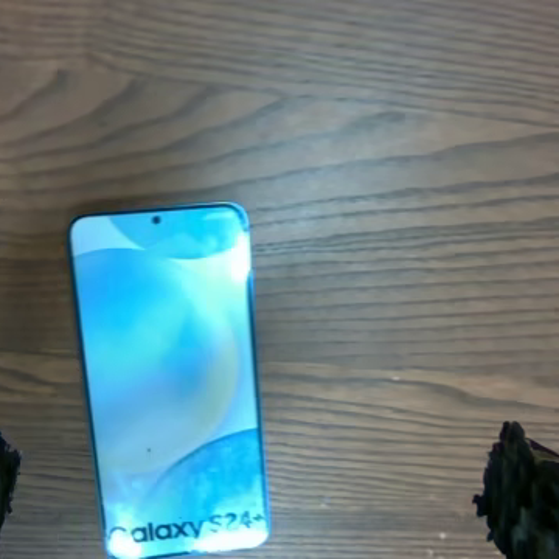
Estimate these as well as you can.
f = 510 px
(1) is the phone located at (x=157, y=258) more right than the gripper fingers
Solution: Nope
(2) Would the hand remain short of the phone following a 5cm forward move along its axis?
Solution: Yep
